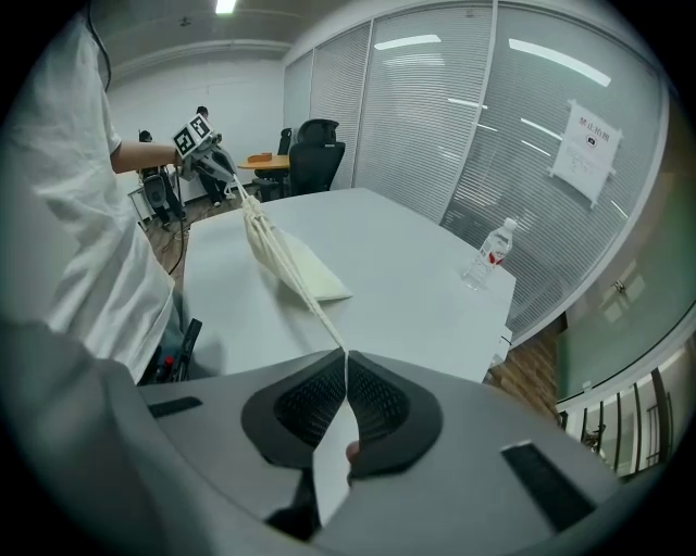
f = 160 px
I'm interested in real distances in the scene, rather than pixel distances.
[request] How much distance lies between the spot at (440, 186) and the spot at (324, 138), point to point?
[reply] Measured in 3D, the distance from the spot at (440, 186) to the spot at (324, 138) is 0.884 metres.
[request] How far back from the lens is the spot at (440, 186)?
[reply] The picture puts the spot at (440, 186) at a depth of 1.043 metres.
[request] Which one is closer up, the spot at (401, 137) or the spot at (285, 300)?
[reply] In this photo, of the spot at (401, 137) and the spot at (285, 300), the one closer to the camera is the spot at (285, 300).
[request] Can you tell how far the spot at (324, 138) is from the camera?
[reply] The spot at (324, 138) sits 0.867 metres from the camera.
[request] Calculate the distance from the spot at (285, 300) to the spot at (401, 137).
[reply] Straight-line distance, the spot at (285, 300) to the spot at (401, 137): 1.508 metres.
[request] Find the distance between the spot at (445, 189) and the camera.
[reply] The spot at (445, 189) sits 1.027 metres from the camera.
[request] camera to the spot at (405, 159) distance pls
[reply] From where the picture was taken, the spot at (405, 159) is about 1.159 metres away.
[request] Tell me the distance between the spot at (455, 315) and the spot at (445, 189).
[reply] The distance of the spot at (455, 315) from the spot at (445, 189) is about 1.087 metres.
